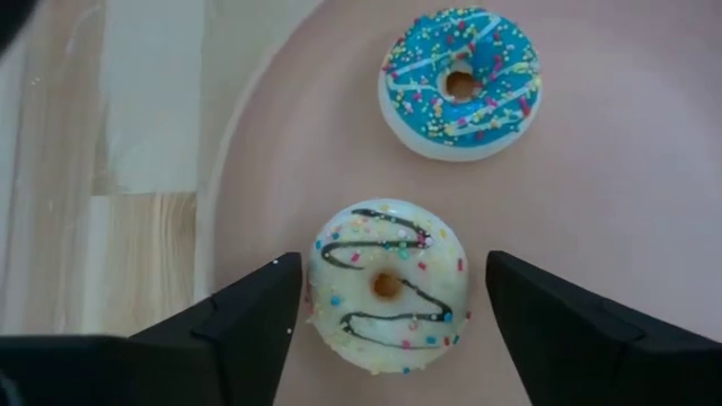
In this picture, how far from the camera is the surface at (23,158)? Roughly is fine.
approx. 14 centimeters
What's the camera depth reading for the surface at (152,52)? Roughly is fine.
approx. 14 centimeters
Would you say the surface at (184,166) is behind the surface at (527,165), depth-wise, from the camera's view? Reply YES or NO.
YES
